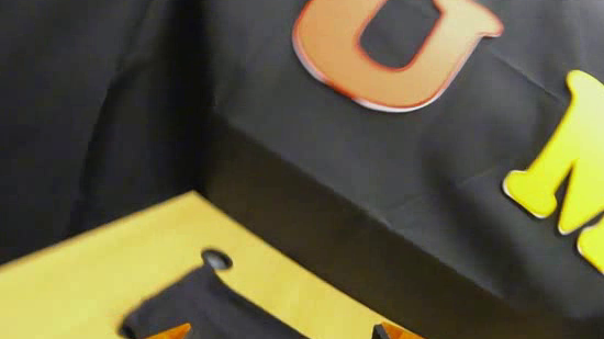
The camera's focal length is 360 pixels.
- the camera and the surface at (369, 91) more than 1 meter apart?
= No.
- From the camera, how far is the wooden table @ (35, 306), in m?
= 0.245
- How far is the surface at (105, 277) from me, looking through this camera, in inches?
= 13.6
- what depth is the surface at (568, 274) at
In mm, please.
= 479
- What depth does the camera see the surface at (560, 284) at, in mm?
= 485
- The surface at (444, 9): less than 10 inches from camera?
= No.
